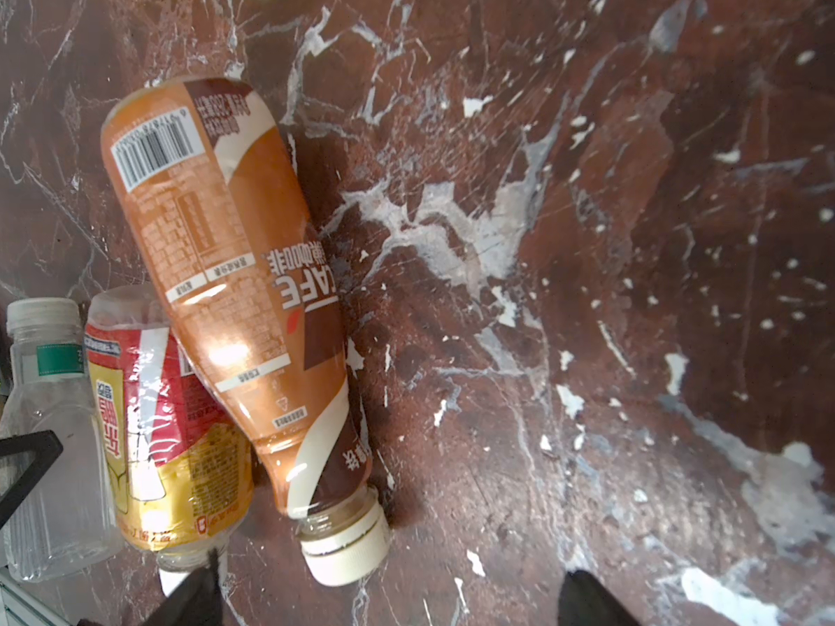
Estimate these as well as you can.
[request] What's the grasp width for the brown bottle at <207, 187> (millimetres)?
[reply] around 51 millimetres
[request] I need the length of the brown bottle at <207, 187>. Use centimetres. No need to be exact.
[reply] around 16 centimetres
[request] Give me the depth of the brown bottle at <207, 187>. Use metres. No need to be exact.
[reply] around 0.14 metres
